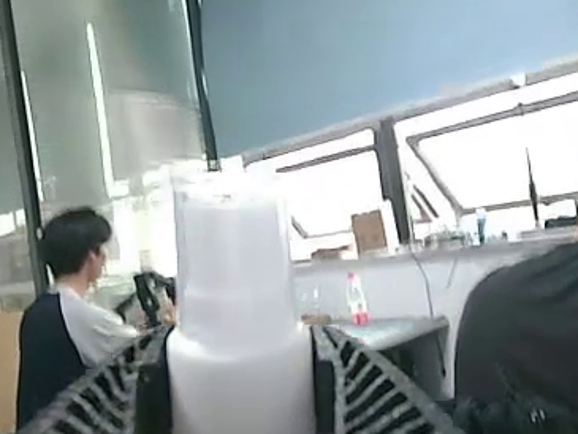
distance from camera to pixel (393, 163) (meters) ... 2.89
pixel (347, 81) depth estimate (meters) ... 2.90
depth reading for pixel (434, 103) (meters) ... 2.66
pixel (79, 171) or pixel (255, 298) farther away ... pixel (79, 171)
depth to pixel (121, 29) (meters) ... 3.32
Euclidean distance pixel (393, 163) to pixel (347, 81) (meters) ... 0.38
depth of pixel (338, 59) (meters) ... 2.92
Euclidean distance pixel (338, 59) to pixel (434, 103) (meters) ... 0.48
